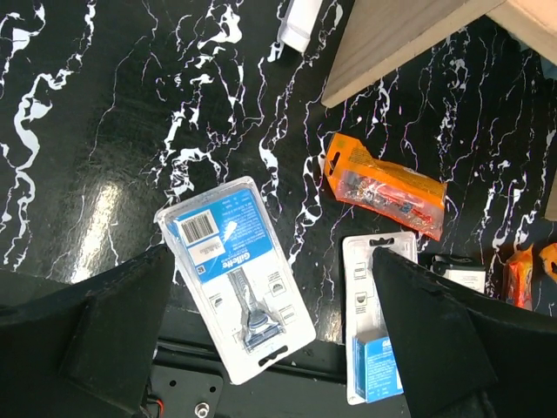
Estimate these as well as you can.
Quick one: the blister card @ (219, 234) narrower than 0.08 m?
a. No b. Yes
Answer:
a
The orange pouch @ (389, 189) stays where it is. Does the blister card need to be moved left or right to reach it?
a. right b. left
Answer:
a
Given a 0.09 m finger opening, is the orange pouch too wide?
a. No b. Yes
Answer:
a
